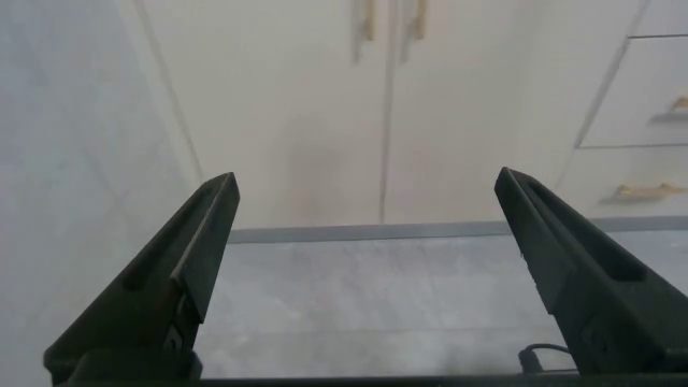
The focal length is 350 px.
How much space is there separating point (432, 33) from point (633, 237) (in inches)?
32.67

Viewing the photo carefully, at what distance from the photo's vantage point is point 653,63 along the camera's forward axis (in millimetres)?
607

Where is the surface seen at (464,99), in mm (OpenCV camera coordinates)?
(231, -183, 650)

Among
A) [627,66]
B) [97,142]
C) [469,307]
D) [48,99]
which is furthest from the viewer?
[469,307]

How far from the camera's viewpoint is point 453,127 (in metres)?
0.687

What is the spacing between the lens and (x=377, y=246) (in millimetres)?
936

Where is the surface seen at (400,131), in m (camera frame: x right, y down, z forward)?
(0.118, -0.131, 0.693)

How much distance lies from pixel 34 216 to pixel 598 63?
873 mm

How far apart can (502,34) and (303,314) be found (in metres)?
0.677

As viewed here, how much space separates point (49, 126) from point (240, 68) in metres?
0.289

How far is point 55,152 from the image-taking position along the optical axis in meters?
0.439

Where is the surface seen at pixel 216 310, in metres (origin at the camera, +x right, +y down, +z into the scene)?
(-0.284, 0.257, 0.808)

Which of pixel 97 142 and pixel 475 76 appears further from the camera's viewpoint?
pixel 475 76

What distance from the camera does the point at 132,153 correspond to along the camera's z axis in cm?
58.1

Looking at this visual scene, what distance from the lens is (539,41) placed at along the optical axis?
1.907 feet

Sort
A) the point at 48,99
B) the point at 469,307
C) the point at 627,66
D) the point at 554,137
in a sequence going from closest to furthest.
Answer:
the point at 48,99 → the point at 627,66 → the point at 554,137 → the point at 469,307

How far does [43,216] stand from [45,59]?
0.630ft

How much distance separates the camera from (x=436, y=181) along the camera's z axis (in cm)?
77.6

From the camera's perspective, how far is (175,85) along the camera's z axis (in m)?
0.627

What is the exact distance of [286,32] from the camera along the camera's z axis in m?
0.570

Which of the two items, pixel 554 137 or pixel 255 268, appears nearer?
pixel 554 137

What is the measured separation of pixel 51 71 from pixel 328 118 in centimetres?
41.2

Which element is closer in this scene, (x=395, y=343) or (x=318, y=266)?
(x=395, y=343)
